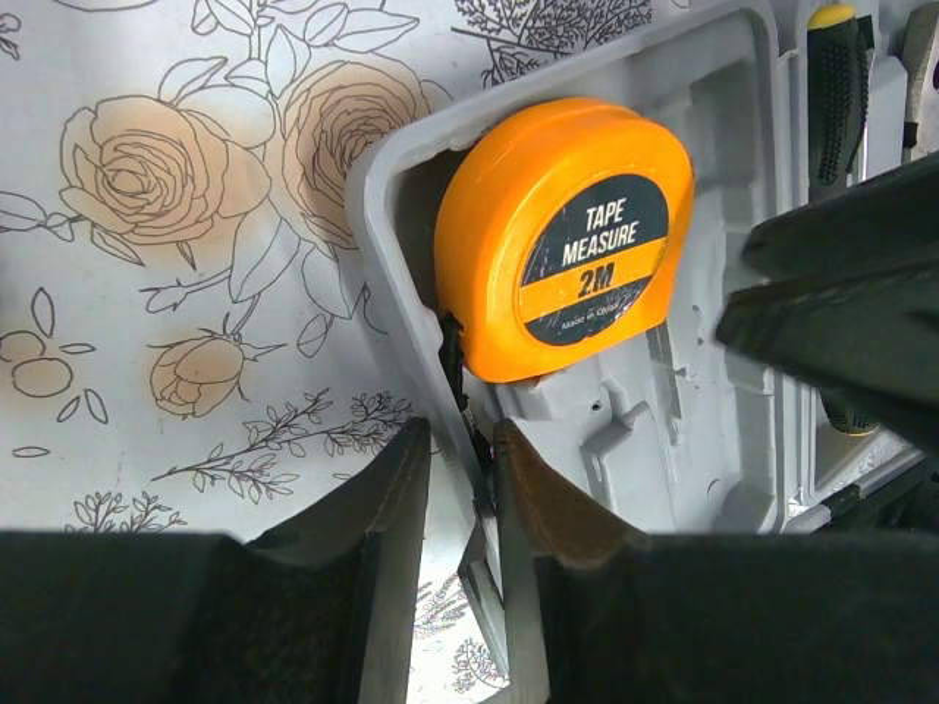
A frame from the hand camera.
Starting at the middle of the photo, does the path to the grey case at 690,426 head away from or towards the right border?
towards

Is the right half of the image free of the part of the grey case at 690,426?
no

